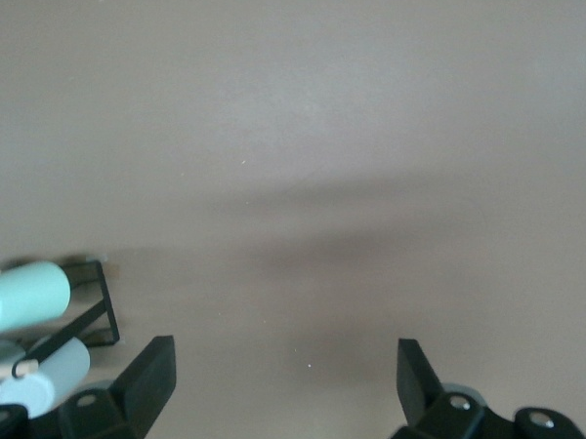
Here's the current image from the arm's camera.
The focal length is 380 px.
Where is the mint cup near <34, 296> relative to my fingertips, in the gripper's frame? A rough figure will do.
Left 12 in, down 3 in, forward 10 in.

